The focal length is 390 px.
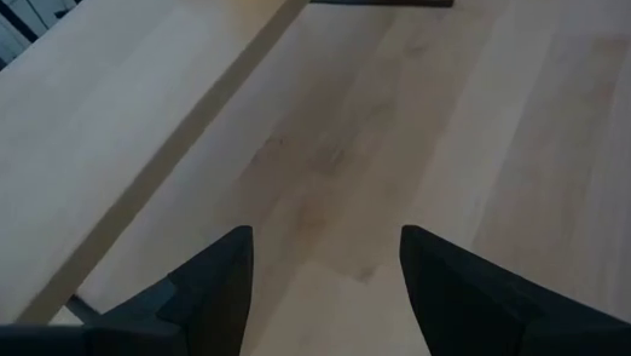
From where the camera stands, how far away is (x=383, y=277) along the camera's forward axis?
0.814 ft

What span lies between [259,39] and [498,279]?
6.02 inches

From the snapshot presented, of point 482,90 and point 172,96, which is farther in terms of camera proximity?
point 482,90

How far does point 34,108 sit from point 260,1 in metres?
0.14

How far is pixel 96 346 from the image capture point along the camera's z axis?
36mm

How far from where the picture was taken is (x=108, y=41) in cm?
22.7

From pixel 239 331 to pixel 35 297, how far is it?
0.09 metres

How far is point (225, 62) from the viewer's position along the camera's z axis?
17.7cm

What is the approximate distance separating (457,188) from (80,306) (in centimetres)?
30.4

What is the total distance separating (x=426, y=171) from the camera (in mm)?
286

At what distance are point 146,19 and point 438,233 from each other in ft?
0.74

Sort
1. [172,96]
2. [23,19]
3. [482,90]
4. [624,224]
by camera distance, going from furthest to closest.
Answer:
[23,19] > [482,90] > [624,224] > [172,96]

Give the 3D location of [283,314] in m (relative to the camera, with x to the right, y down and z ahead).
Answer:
(-0.021, 0.088, 0.253)

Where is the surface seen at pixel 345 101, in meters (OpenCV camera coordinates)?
(0.026, -0.069, 0.355)

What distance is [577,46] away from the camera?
31.3cm

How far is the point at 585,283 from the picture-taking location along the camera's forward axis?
21.5 centimetres

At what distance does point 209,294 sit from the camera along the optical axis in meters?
0.07

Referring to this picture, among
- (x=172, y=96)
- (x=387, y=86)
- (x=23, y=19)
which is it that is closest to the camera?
(x=172, y=96)

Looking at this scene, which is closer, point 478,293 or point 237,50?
point 478,293

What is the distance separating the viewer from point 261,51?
0.19 meters

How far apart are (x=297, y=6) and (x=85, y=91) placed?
121 millimetres

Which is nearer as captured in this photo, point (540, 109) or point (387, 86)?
point (540, 109)

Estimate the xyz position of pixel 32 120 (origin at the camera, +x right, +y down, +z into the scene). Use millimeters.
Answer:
(-151, -31, 198)
